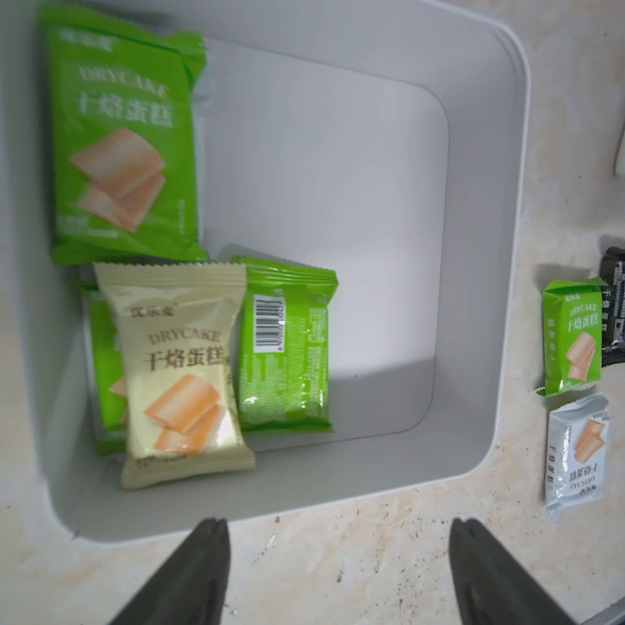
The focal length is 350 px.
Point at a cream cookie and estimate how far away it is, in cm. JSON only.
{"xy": [180, 374], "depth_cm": 13.9}
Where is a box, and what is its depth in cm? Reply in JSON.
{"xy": [510, 214], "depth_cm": 16.2}
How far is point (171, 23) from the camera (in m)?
0.14
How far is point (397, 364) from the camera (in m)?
0.21
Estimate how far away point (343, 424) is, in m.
0.20
